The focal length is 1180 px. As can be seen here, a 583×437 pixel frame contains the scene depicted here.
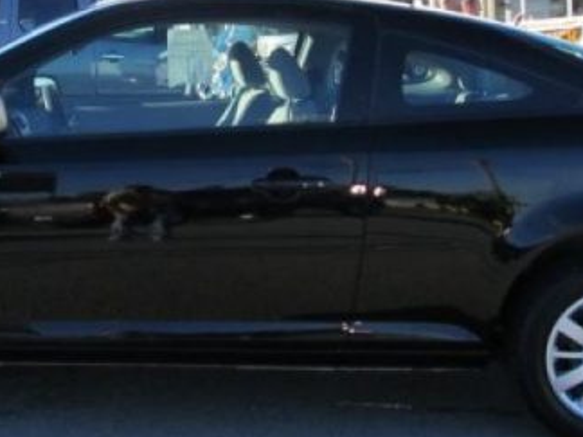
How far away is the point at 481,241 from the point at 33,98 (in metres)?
1.74

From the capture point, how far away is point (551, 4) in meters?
29.1

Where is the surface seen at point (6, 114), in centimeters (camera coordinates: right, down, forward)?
(-105, -38, 426)

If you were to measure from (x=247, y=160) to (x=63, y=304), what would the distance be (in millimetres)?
859

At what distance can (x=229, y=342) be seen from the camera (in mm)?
4415

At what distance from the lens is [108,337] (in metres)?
4.36

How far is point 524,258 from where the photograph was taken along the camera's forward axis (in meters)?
4.43

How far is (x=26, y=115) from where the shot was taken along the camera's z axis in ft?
14.4

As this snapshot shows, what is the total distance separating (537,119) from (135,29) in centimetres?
156

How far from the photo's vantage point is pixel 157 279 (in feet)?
14.2

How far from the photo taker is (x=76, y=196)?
14.0 ft

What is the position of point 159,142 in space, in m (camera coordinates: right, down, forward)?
(-0.49, -0.28, 4.36)

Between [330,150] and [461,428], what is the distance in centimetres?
123

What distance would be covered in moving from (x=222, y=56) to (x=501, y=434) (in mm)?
1805

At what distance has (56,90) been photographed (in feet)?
14.6

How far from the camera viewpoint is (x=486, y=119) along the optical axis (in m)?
4.50

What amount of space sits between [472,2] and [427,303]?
10.6 metres

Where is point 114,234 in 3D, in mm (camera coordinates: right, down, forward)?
(-647, 60, 4296)
